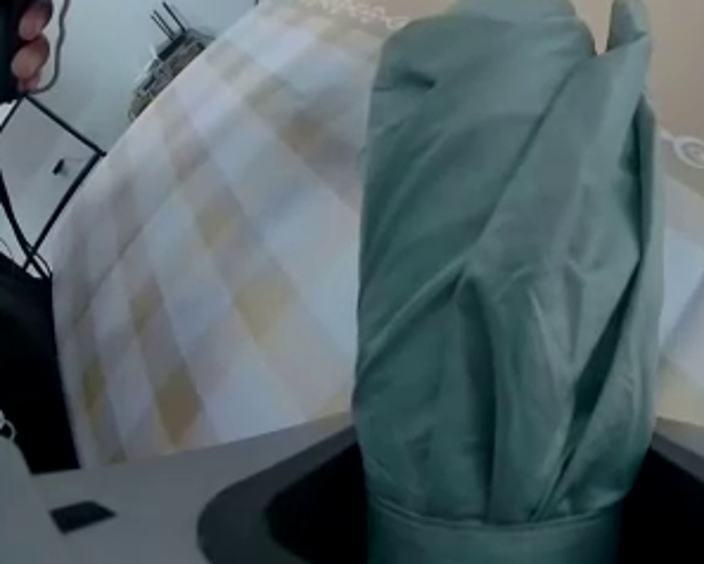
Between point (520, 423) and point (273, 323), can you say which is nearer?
point (520, 423)

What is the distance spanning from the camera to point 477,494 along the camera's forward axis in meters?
0.073

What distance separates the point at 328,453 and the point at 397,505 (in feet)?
0.070

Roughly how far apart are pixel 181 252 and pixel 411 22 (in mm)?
208

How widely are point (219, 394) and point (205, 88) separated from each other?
27.1 cm

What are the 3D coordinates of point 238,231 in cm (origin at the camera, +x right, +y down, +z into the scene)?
(-6.3, -2.7, 20.7)

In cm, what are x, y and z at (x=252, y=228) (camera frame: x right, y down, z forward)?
(-5.4, -2.8, 20.2)

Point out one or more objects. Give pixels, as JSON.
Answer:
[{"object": "folded umbrella", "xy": [503, 254]}]

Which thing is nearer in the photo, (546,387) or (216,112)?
(546,387)

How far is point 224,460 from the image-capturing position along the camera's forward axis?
8.4 centimetres

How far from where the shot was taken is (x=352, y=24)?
0.240m

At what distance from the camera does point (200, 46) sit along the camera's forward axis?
2695mm

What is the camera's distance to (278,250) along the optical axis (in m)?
0.186

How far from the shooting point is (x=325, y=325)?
0.156 m

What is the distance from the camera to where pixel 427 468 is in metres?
0.079

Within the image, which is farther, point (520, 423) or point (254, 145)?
point (254, 145)

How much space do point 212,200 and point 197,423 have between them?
0.128m

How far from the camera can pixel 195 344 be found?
0.641ft
